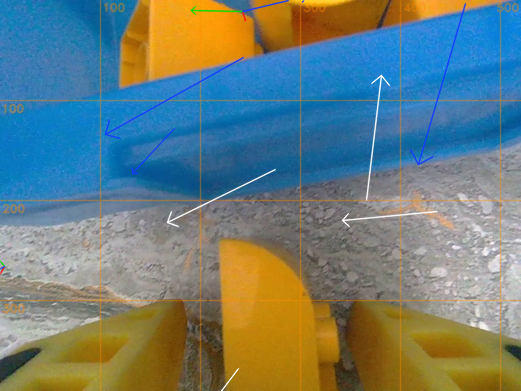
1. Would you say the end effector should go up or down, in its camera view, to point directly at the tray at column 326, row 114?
Up in the wrist-cam view.
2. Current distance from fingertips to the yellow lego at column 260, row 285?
35 mm, roughly.
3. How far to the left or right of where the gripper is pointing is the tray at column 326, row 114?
Something like 8 mm right.
